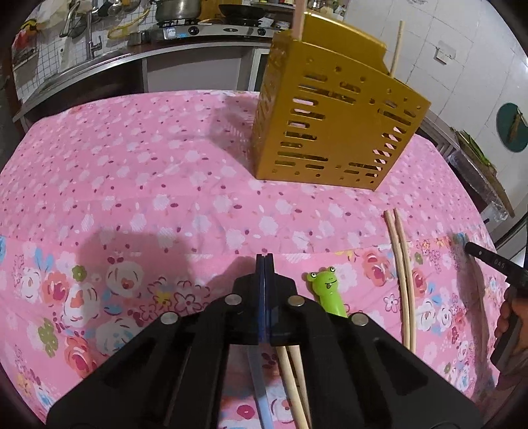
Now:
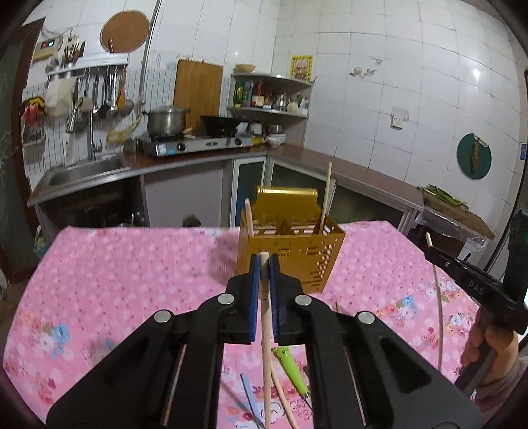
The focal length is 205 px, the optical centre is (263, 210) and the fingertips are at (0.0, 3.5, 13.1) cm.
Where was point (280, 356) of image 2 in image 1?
[321, 295]
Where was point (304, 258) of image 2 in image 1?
[374, 119]
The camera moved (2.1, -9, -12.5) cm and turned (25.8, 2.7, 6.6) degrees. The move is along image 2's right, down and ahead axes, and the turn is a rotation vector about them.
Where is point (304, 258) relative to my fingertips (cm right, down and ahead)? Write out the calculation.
In image 1: (374, 119)
Lens distortion: too large to triangulate
Depth by eye ≈ 29.7 cm
Right of the camera ≈ 6.2 cm
Down from the camera ≈ 7.3 cm
From the fingertips = (right, down, depth) - fingertips = (6.2, 7.3, 29.7) - (0.0, 3.5, 13.1) = (6.2, 3.8, 16.6) cm
Is that point where the fingertips would close? no
